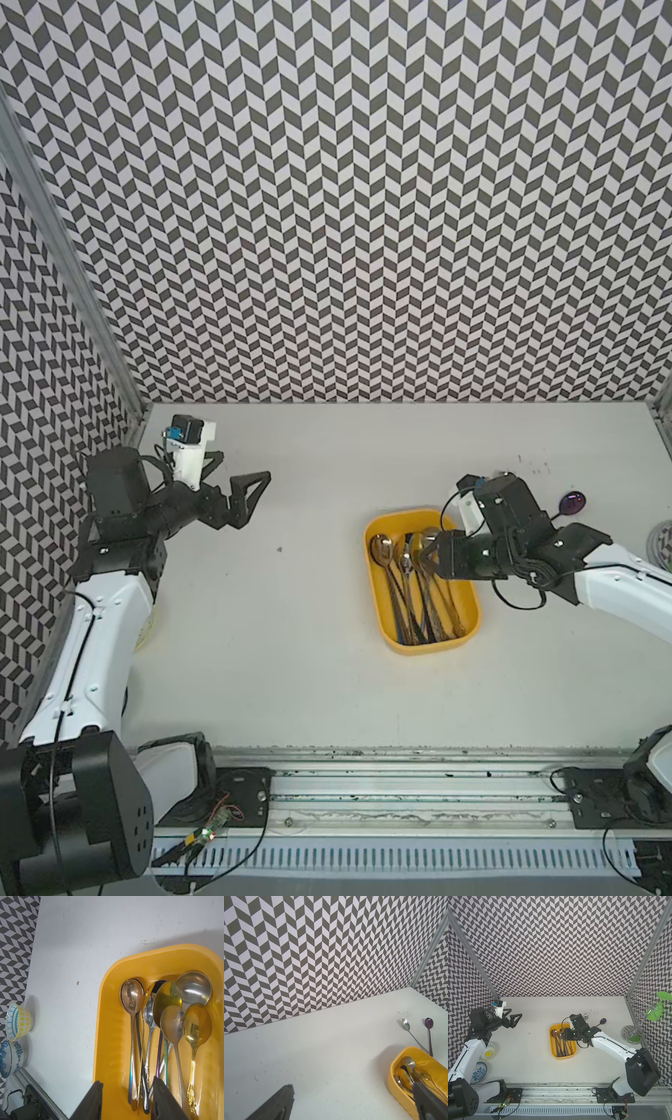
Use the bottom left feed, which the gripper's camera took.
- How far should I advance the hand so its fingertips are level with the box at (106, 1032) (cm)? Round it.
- 11 cm.
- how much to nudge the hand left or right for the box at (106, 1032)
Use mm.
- Left by 22 mm.
